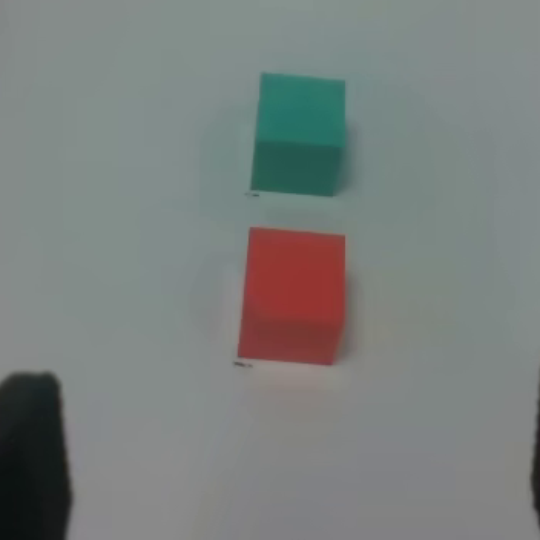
Along the gripper's forward direction, how far do the fingertips have left to the teal cube seen at (298, 152)?
Options: 0.291m | 0.141m | 1.238m | 0.600m
=> 0.291m
Sideways distance, fingertips to the red block seen at (295, 270)?
=> Right: 0.012m
Looking down the gripper's axis, how far ahead of the tips is the red block seen at (295, 270)?
Options: 0.492m | 2.249m | 1.051m | 0.230m
=> 0.230m
Tell me whether the teal cube seen at (298, 152) is left or right of the end effector.
Options: left | right
=> right
